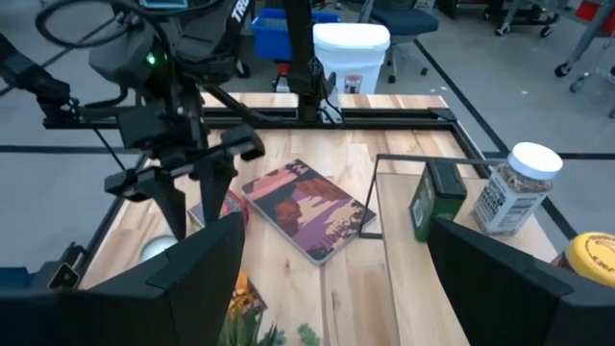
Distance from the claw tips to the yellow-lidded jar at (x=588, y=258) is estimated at 222 millimeters.
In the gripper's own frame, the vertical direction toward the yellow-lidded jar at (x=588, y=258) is down.
